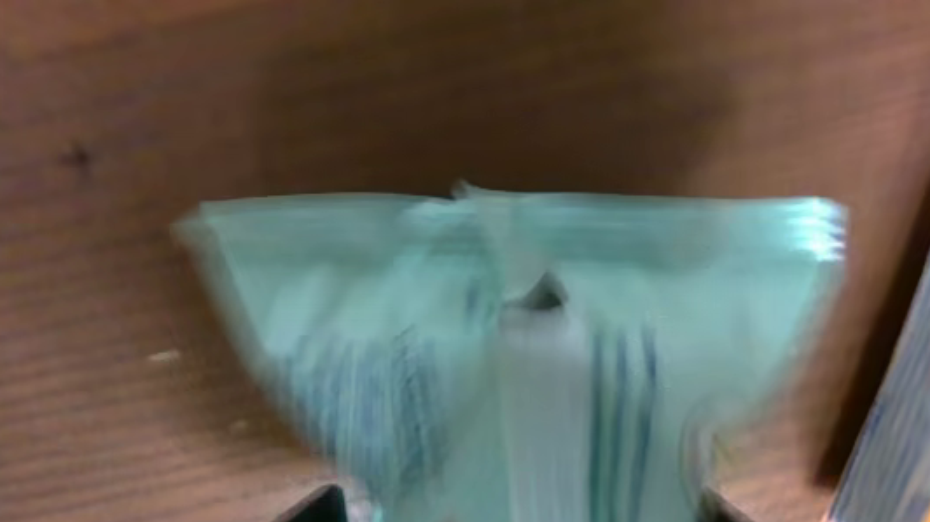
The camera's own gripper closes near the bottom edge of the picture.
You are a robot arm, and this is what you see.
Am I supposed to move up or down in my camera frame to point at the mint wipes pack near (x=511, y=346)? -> up
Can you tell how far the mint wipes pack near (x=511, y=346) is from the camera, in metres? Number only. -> 0.083
